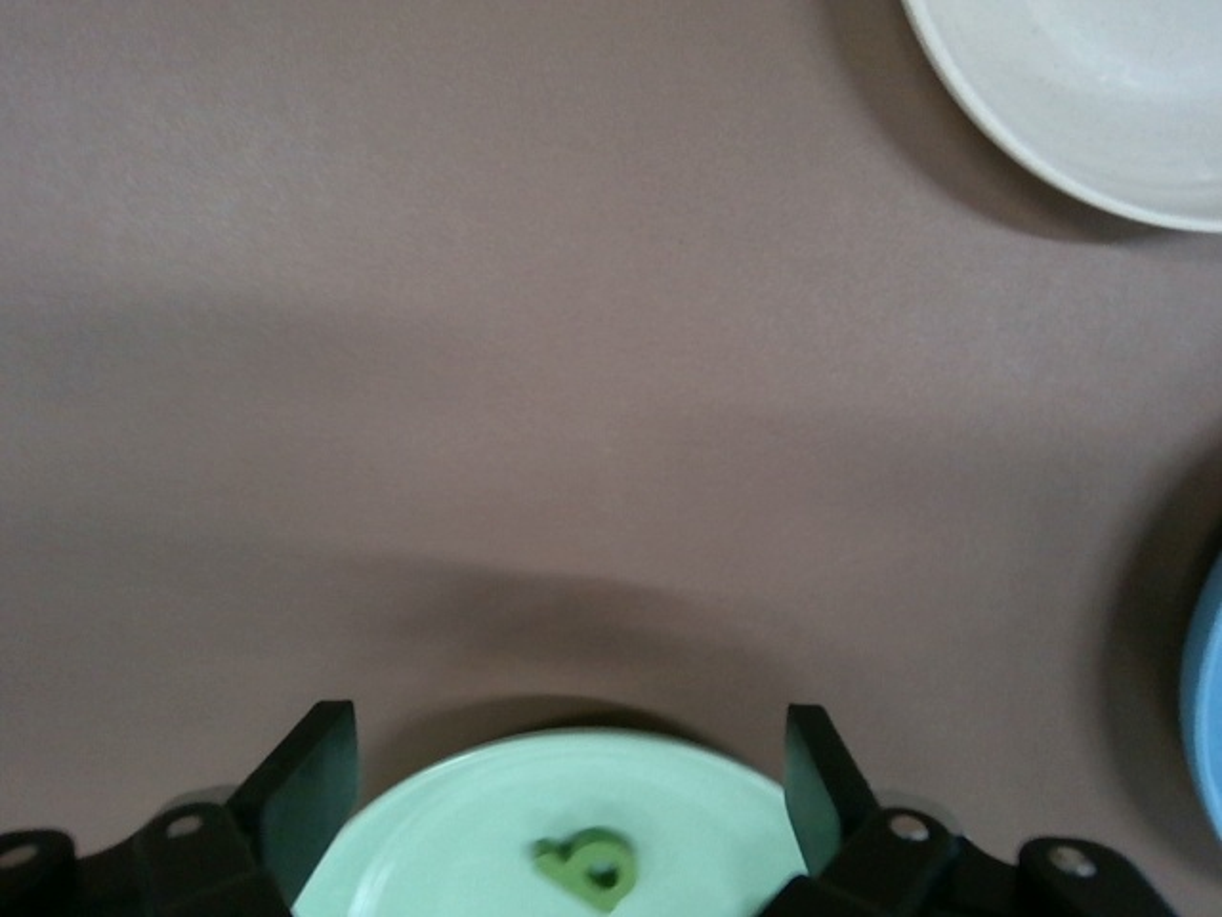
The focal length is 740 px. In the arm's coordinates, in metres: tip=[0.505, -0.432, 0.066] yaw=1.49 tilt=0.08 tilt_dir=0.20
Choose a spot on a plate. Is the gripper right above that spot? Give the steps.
Plate: pixel (1096, 90)
Spot straight below the gripper: (580, 624)
Error right in the image: about 0.149 m
Error up in the image: about 0.156 m
Image right, in the arm's axes = (cos(yaw), sin(yaw)) = (cos(1.49), sin(1.49)) = (0.081, 0.997)
Image up, in the arm's axes = (-sin(yaw), cos(yaw)) = (-0.997, 0.081)
Move = error right * image right + error up * image up = 0.149 * (0.081, 0.997) + 0.156 * (-0.997, 0.081) = (-0.143, 0.161) m
New position = tip + move = (0.505, -0.432) + (-0.143, 0.161) = (0.362, -0.271) m
Distance to move = sqrt((-0.143)^2 + 0.161^2) = 0.215 m
Lined up (within 0.02 m)? 0.215 >= 0.02, so no
